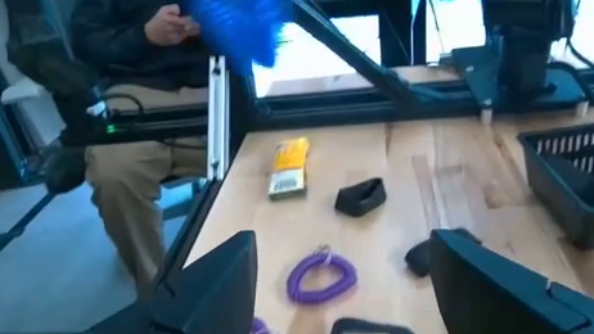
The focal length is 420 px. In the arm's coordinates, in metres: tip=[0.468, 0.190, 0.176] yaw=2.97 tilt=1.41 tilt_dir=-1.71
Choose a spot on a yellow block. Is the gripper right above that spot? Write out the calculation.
Yellow block: pixel (289, 167)
Spot straight below the gripper: below the picture
Gap right in the picture ≈ -0.063 m
Gap up in the picture ≈ 0.311 m
Picture right, in the arm's axes = (cos(yaw), sin(yaw)) = (cos(2.97), sin(2.97)) = (-0.985, 0.171)
Picture up, in the arm's axes = (-sin(yaw), cos(yaw)) = (-0.171, -0.985)
Move = gap right × picture right + gap up × picture up = -0.063 × (-0.985, 0.171) + 0.311 × (-0.171, -0.985) = (0.009, -0.317) m
Goal = tip + move = (0.468, 0.190) + (0.009, -0.317) = (0.477, -0.127) m
Length of the move = √(0.009² + (-0.317)²) = 0.317 m
Lined up (within 0.02 m)? 0.317 ≥ 0.02, so no
